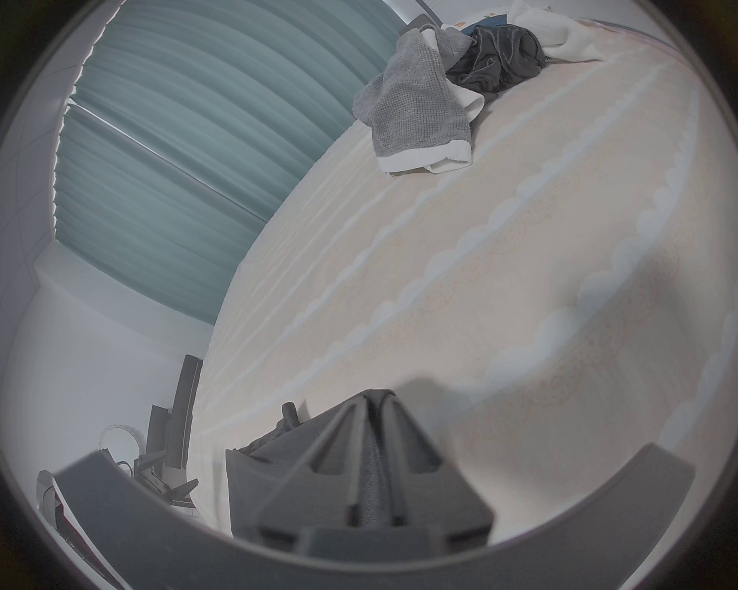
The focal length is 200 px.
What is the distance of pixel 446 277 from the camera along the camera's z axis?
0.410ft

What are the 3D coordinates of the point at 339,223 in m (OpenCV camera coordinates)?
(-0.043, -0.105, 0.281)

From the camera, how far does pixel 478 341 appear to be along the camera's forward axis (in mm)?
95

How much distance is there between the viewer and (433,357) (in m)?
0.109

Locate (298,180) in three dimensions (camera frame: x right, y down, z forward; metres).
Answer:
(-0.503, -0.822, 1.255)

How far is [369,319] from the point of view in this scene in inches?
6.16

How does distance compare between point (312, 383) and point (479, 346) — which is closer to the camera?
point (479, 346)

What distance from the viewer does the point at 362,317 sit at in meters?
0.164

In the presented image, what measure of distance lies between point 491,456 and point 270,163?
160.9cm

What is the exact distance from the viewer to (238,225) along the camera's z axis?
137.4cm

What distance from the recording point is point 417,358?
11.5cm

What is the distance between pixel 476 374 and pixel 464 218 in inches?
4.22

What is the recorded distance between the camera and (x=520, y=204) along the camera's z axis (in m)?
0.104

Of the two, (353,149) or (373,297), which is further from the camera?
(353,149)

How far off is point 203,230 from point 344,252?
178.8 centimetres

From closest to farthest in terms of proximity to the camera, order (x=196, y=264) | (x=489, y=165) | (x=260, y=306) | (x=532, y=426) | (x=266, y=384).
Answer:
(x=532, y=426), (x=489, y=165), (x=266, y=384), (x=260, y=306), (x=196, y=264)

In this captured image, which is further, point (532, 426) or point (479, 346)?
point (479, 346)

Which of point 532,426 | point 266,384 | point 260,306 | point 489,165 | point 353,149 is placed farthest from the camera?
point 353,149

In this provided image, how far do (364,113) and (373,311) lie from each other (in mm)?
254

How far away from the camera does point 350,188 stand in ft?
1.047

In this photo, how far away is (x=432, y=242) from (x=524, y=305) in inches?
3.19

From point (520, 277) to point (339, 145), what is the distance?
2.772 ft

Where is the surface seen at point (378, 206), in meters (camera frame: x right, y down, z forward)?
(0.012, -0.105, 0.223)
